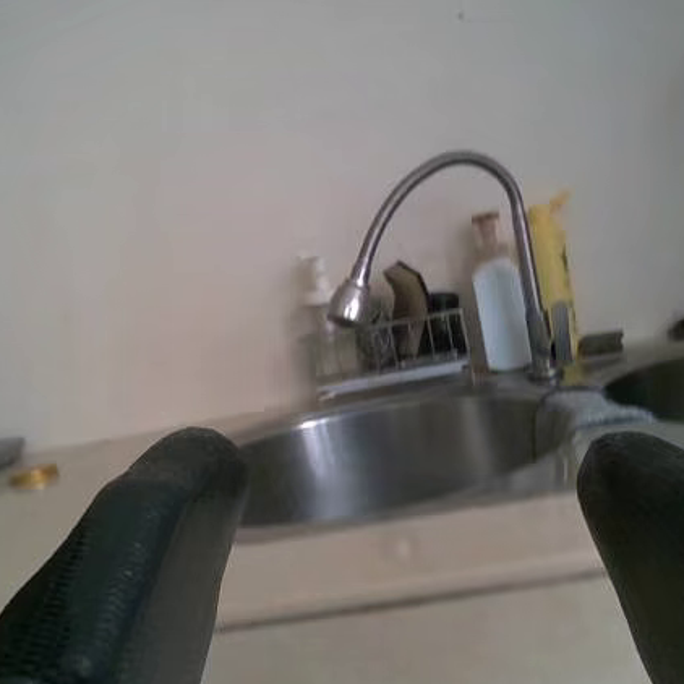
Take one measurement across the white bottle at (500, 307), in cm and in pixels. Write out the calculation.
Real span: about 18.3 cm
Opposite edges: (485, 215), (511, 368)
Apparent span = sqrt((511 - 485)^2 + (368 - 215)^2) = 155 px
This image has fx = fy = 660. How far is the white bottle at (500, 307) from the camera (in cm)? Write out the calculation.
Depth = focal length * real span / apparent span = 660 * 18.3 / 155 = 77.9 cm
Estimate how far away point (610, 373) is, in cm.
69.6
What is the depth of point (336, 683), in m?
0.293
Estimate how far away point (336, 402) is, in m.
0.789
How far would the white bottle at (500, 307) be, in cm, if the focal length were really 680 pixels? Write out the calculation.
Depth = focal length * real span / apparent span = 680 * 18.3 / 155 = 80.3 cm
